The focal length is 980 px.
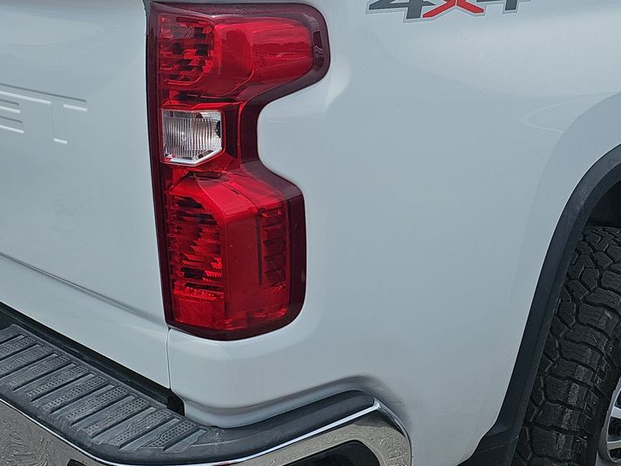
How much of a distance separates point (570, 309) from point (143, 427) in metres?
1.00

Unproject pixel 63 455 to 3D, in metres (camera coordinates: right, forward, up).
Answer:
(-0.40, 1.68, -0.36)

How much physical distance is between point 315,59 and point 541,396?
3.24ft

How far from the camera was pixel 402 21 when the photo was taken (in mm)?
1631

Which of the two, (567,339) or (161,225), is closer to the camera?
(161,225)

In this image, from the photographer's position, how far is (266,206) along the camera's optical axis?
1558 millimetres

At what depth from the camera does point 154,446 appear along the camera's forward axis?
5.30ft

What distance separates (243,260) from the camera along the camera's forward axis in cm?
157

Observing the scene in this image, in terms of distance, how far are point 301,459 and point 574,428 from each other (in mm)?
738

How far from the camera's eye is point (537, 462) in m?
2.13

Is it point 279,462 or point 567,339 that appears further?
point 567,339

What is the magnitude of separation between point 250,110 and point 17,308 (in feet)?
2.65

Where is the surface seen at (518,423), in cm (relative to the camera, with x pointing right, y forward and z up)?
(44, 205, -40)

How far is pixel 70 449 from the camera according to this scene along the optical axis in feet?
5.44

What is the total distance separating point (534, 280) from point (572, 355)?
0.26 meters

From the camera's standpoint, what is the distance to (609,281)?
218cm

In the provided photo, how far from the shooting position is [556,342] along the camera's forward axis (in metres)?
2.14

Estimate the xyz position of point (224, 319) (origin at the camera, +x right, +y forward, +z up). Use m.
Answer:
(-0.13, 1.61, -0.14)

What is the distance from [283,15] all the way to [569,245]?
837 mm

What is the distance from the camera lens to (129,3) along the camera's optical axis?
5.14 ft
